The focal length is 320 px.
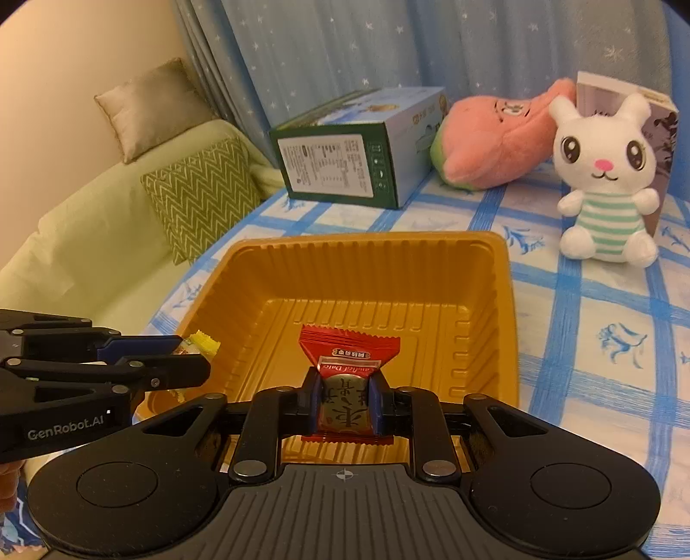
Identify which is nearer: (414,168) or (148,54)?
(414,168)

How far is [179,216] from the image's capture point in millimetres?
1001

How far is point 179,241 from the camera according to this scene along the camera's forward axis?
1.047m

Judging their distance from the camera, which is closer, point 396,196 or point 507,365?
point 507,365

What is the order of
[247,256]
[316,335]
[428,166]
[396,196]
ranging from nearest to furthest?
[316,335] → [247,256] → [396,196] → [428,166]

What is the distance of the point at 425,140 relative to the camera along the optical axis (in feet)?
1.442

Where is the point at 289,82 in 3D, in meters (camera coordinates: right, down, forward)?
(-0.192, -0.746, 0.928)

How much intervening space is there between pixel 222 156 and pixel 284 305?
95.4 cm

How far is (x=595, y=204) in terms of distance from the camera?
0.797ft

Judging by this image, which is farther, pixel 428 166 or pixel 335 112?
pixel 428 166

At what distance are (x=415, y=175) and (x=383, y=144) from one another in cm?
8.9

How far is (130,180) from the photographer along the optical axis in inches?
37.48

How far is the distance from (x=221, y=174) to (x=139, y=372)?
1.095m

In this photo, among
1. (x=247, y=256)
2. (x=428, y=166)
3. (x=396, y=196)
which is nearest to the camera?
(x=247, y=256)

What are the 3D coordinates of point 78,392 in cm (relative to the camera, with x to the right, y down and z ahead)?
(-10.2, 3.6, 8.8)

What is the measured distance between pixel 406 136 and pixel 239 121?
110.6cm

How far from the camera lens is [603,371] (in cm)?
20.0

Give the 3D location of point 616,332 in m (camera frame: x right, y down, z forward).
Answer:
(0.248, 0.032, 0.216)

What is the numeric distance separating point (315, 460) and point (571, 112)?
0.420 meters

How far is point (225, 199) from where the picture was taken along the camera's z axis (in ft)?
3.510

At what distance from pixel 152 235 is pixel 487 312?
4.021 ft

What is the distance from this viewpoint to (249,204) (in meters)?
1.134

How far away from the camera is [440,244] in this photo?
0.256 metres
